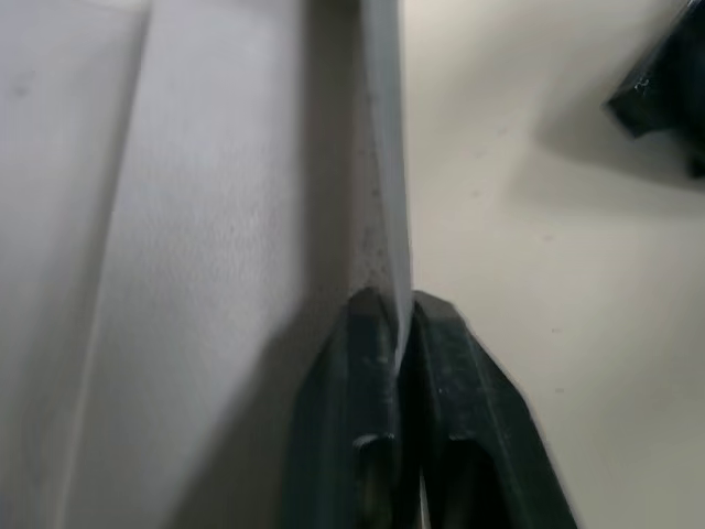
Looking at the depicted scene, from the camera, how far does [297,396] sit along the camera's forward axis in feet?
0.211

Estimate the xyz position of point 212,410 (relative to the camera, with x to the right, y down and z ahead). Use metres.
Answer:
(-0.027, 0.028, 0.083)

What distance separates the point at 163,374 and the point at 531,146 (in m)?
0.116

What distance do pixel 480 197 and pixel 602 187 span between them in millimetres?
37

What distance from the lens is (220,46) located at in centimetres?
12.2

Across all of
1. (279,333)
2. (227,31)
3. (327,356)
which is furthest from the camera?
(227,31)

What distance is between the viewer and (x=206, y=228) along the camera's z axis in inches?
3.95

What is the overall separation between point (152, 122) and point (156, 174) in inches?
0.66

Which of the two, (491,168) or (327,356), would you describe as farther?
(491,168)

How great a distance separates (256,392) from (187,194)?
0.050 m

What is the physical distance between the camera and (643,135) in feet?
0.416

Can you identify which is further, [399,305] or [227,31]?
[227,31]

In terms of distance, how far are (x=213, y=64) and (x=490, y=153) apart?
0.272 ft

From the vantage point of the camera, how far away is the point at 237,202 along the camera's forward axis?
10.4 centimetres

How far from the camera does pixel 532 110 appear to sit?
13.3 cm

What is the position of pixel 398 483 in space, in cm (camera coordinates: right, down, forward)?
(0.6, 3.1, 6.1)

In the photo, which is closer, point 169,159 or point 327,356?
point 327,356

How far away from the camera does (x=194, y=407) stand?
0.272 ft

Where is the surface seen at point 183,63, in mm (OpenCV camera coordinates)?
(-47, -56, 119)

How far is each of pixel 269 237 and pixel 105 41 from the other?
0.264 ft

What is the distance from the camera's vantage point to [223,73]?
0.389ft

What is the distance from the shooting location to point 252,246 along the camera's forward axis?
0.100m

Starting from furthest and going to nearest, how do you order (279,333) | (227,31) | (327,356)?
(227,31), (279,333), (327,356)
